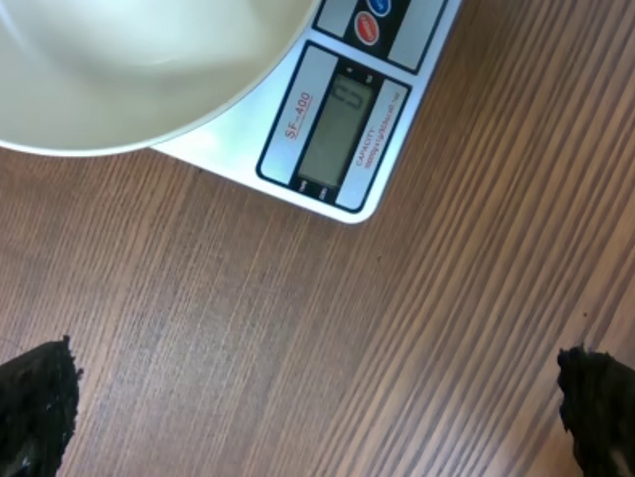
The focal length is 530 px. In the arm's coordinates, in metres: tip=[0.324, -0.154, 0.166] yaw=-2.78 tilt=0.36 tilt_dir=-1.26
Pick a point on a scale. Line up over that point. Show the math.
Scale: pixel (307, 141)
Spot straight below the gripper: (324, 221)
Gap right in the image ≈ -0.009 m
Gap up in the image ≈ 0.042 m
Image right, in the arm's axes = (cos(yaw), sin(yaw)) = (cos(-2.78), sin(-2.78)) = (-0.935, -0.354)
Image up, in the arm's axes = (-sin(yaw), cos(yaw)) = (0.354, -0.935)
Move = gap right × image right + gap up × image up = -0.009 × (-0.935, -0.354) + 0.042 × (0.354, -0.935) = (0.023, -0.036) m
Goal = tip + move = (0.324, -0.154) + (0.023, -0.036) = (0.347, -0.190) m
Length of the move = √(0.023² + (-0.036)²) = 0.043 m
Lined up before the move (within 0.02 m)? 0.043 ≥ 0.02, so no
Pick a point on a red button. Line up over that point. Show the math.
Red button: pixel (368, 31)
Spot straight below the gripper: (324, 221)
Gap right in the image ≈ 0.020 m
Gap up in the image ≈ 0.094 m
Image right, in the arm's axes = (cos(yaw), sin(yaw)) = (cos(-2.78), sin(-2.78)) = (-0.935, -0.354)
Image up, in the arm's axes = (-sin(yaw), cos(yaw)) = (0.354, -0.935)
Move = gap right × image right + gap up × image up = 0.020 × (-0.935, -0.354) + 0.094 × (0.354, -0.935) = (0.015, -0.095) m
Goal = tip + move = (0.324, -0.154) + (0.015, -0.095) = (0.339, -0.249) m
Length of the move = √(0.015² + (-0.095)²) = 0.096 m
Lined up before the move (within 0.02 m)? 0.096 ≥ 0.02, so no
